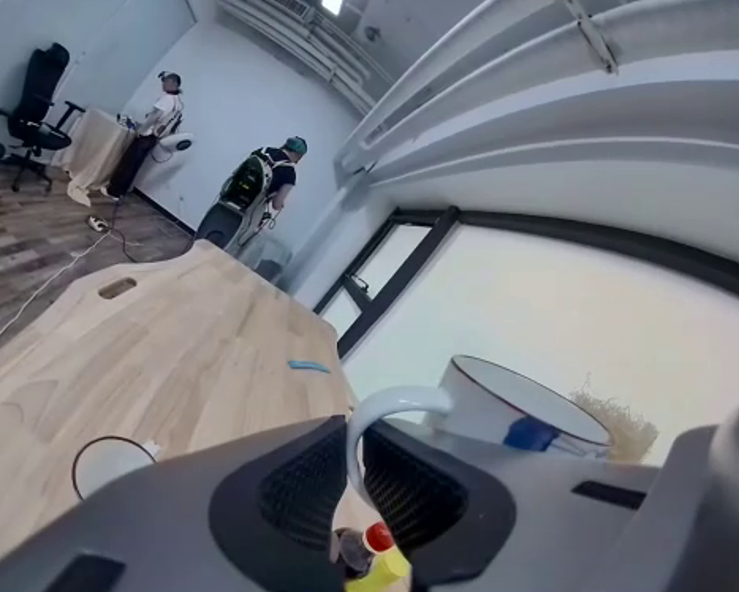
1. Report the point-to-point distance between pixel (x=548, y=339) and pixel (x=447, y=410). [cm]
88.9
2. Report the point-to-point distance between pixel (x=149, y=176) and pixel (x=510, y=260). [cm]
390.9
3. Report the point-to-point distance between pixel (x=394, y=344) and pixel (x=499, y=296). [cm]
63.0
4. In this photo, does pixel (x=447, y=410) lie less than 20 cm from the point the shot was taken from?
Yes
5. Determine whether pixel (x=548, y=339) is positioned farther from the camera than pixel (x=257, y=103).
No
6. Report the depth value at pixel (x=499, y=296). [cm]
101.9
7. Pixel (x=510, y=260) or pixel (x=149, y=176), farther from camera?
pixel (x=149, y=176)
